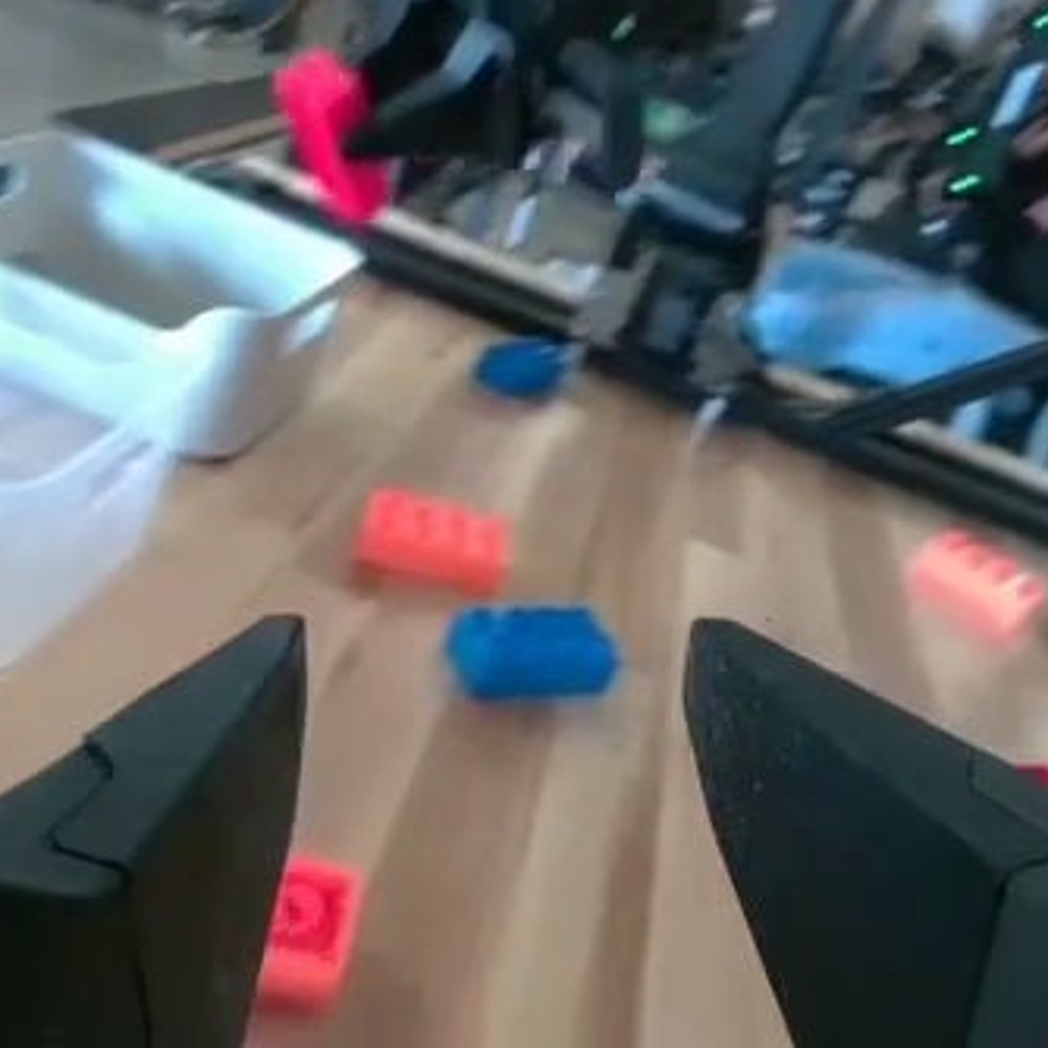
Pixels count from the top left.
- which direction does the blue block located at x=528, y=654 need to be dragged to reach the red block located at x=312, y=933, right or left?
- left
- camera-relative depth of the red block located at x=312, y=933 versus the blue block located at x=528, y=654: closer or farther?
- closer
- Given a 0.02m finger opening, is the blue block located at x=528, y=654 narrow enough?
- no
